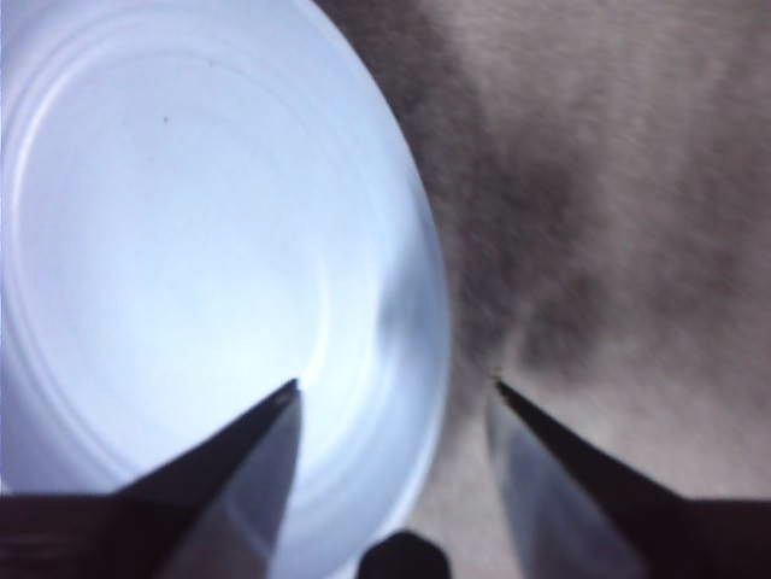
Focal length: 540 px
How far is the plate at <181, 264> in front of your fingers, counting only the direction they point? Measure in inches.
about 2.5 inches
How should the TCP move vertically in its camera image, up or down, to point straight at the plate at <181, 264>?
up
For alignment with the plate at <181, 264>, is a rightward move of the end effector required? Answer yes or no.
no
